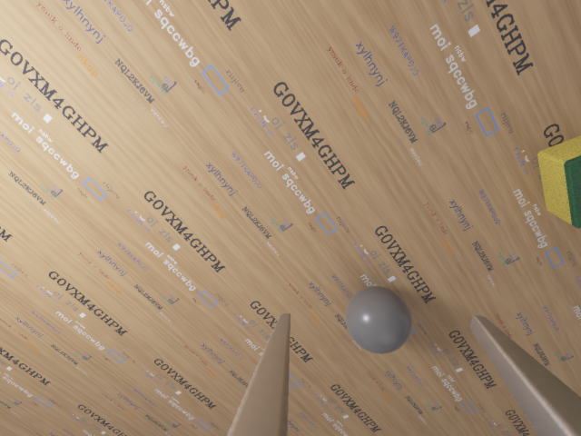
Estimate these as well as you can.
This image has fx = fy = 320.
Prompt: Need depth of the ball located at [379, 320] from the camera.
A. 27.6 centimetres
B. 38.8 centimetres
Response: A. 27.6 centimetres

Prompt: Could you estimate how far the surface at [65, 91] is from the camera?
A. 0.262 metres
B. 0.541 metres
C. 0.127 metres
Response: A. 0.262 metres

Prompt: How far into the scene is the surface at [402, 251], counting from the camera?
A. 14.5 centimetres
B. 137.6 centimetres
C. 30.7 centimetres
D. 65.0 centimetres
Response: C. 30.7 centimetres

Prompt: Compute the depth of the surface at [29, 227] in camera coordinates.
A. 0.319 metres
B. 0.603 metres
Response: A. 0.319 metres

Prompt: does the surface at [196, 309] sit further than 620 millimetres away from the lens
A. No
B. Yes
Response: A. No

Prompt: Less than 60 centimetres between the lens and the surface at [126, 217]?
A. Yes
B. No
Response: A. Yes

